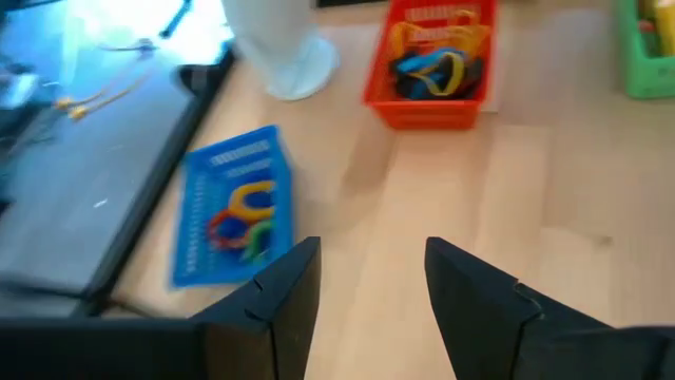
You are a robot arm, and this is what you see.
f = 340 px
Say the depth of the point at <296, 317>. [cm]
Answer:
7 centimetres
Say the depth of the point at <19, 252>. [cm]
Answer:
189 centimetres
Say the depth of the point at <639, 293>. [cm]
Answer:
24 centimetres
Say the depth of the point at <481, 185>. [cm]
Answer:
31 centimetres
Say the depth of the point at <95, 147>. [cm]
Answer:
211 centimetres
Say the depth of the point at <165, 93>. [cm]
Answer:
212 centimetres
